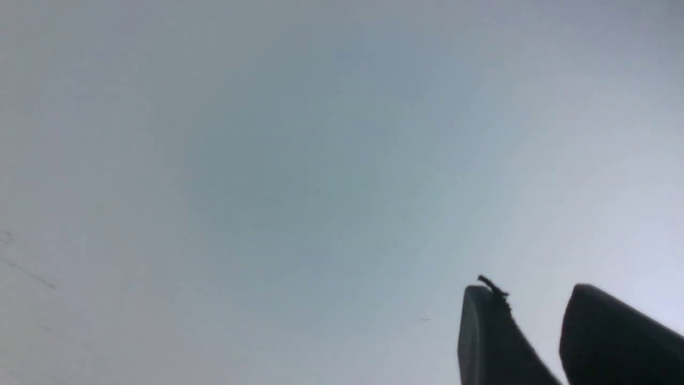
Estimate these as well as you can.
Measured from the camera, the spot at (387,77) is 367 millimeters away.
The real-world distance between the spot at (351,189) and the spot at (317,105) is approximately 71 millimeters.
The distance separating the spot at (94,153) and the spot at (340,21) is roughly 205 millimeters.
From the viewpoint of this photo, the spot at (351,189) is 386 millimeters away.
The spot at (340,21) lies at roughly 354 millimeters from the camera.
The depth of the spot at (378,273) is 408 millimeters.
